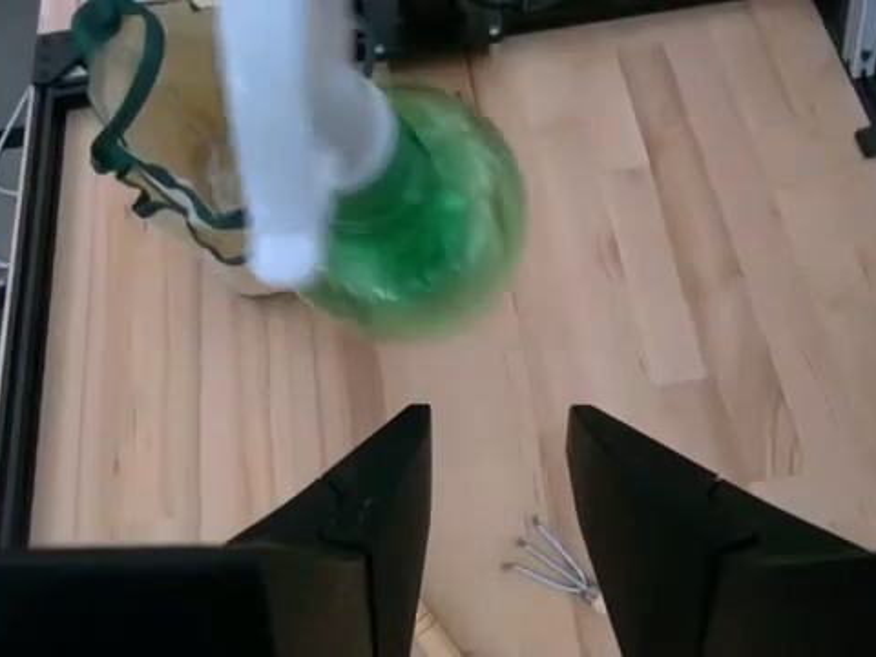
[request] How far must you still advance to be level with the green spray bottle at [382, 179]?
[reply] Still 5.4 centimeters.
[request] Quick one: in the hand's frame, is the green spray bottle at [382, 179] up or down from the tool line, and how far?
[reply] It's 4.1 centimeters up in the gripper's frame.
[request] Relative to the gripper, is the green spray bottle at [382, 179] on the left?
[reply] Yep
